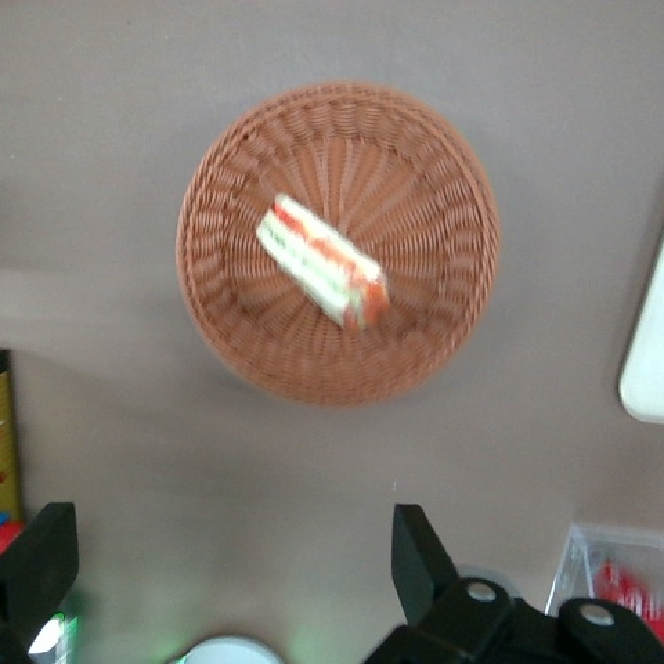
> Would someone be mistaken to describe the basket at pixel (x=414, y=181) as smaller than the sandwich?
yes
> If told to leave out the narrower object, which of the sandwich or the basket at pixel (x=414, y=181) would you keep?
the basket
